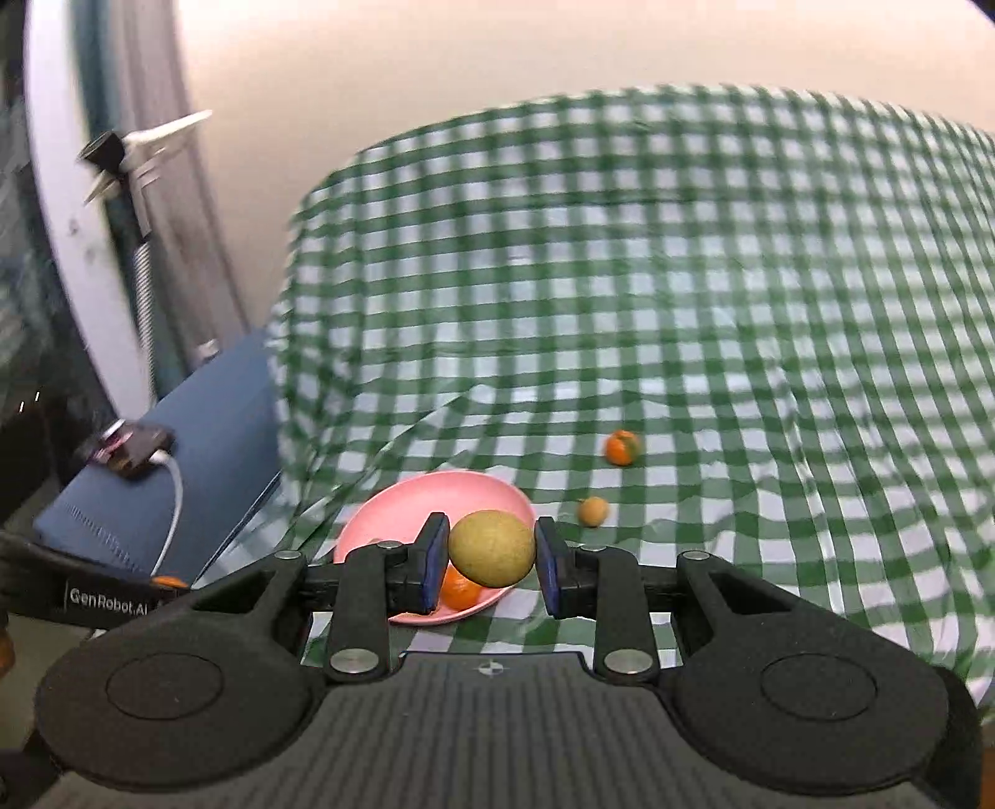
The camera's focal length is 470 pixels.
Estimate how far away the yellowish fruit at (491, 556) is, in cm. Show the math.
Physical size ≈ 2.2 cm
Endpoints: (491, 509), (491, 587)
Size in pixels = 587 - 509 = 78 px
Distance = focal length · physical size / size in pixels = 470 · 2.2 / 78 = 13.3 cm
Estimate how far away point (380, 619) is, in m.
0.069
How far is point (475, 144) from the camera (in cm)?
67.3
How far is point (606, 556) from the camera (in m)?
0.096
